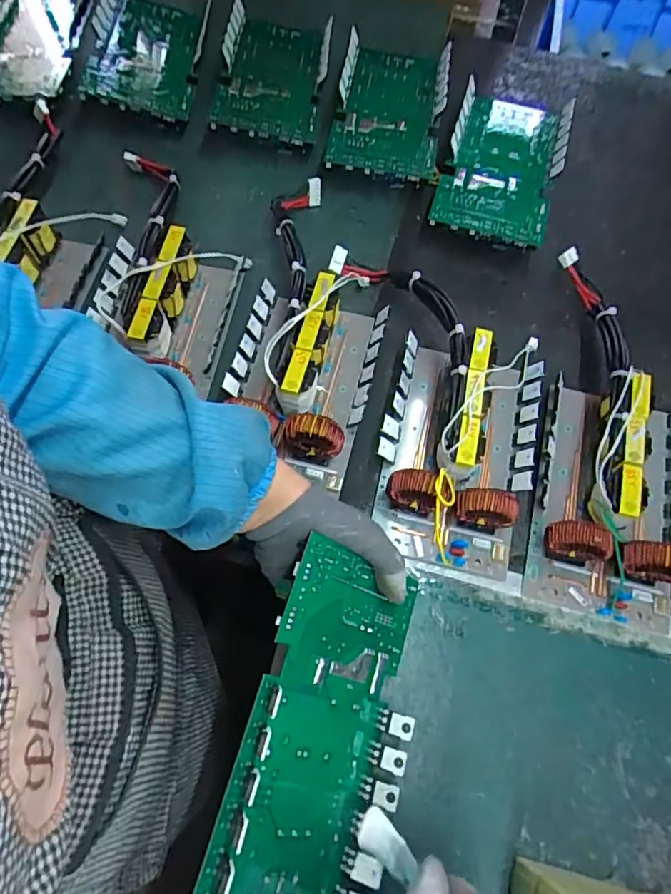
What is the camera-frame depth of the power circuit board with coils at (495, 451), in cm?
48.6
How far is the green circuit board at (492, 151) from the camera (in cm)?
64.7
